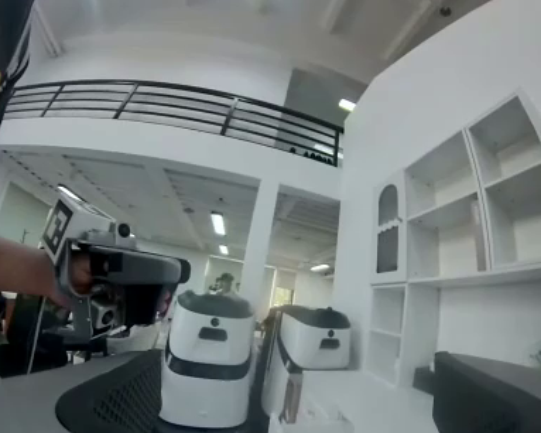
Estimate the distance from the camera to the surface at 264,416.
[A] 0.66 m [B] 1.13 m
B
Can you tell how far the surface at 307,259 is from the camera?
[A] 6.02 m [B] 1.92 m [C] 3.40 m
A
Is the surface at 184,149 nearer the camera than the surface at 259,68, or is it the reverse?
[A] the surface at 259,68 [B] the surface at 184,149
B
Could you estimate how far the surface at 348,244 is from the camera?
[A] 1.11 m [B] 2.05 m
B
